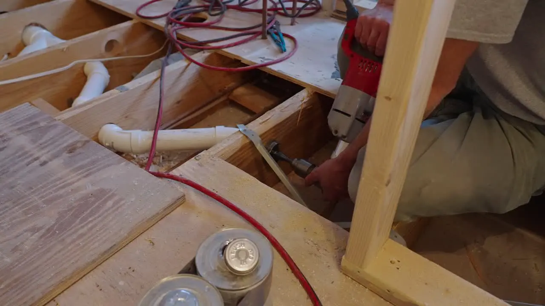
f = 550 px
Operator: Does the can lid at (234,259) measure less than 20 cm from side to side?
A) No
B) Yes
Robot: B
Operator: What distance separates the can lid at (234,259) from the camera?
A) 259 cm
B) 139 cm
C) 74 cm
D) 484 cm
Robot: C
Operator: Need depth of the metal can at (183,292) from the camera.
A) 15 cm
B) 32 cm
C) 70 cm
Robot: C
